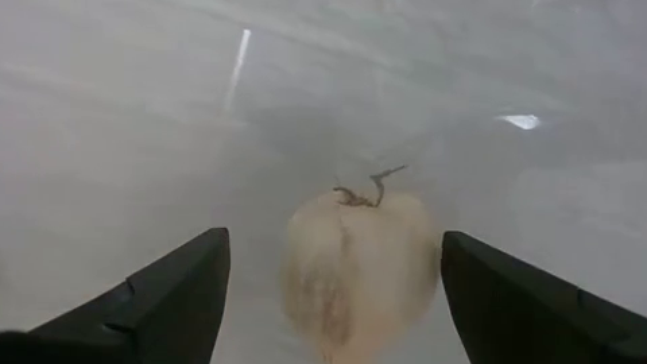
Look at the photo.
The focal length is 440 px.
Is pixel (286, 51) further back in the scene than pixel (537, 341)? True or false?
true
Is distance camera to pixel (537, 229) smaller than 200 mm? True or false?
true
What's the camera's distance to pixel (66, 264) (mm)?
approx. 133 mm
